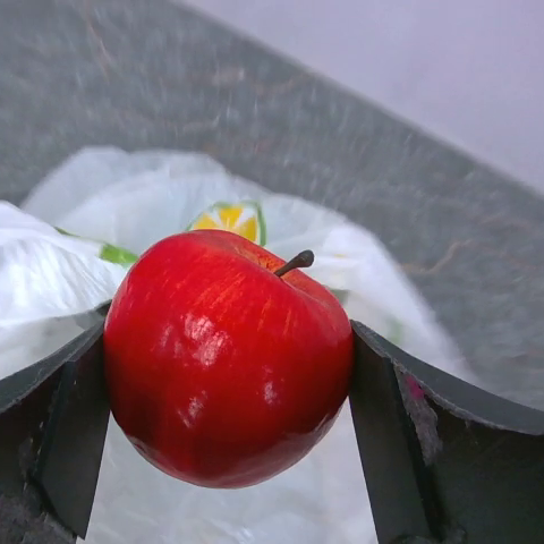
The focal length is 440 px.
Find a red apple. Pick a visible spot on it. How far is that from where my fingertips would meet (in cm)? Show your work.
Where the fingertips would meet: at (231, 334), depth ~ 14.9 cm
Red apple: at (228, 356), depth ~ 10.8 cm
Forward = object depth - fingertip depth = 10.8 - 14.9 = -4.1 cm
Right of the fingertips ~ 0.0 cm
Down from the fingertips ~ 0.0 cm
Distance = sqrt(forward**2 + right**2 + down**2) = sqrt((-4.1)**2 + 0.0**2 + 0.0**2) = 4.1 cm
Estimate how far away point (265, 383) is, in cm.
10.9
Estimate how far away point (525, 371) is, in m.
0.44
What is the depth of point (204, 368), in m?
0.11
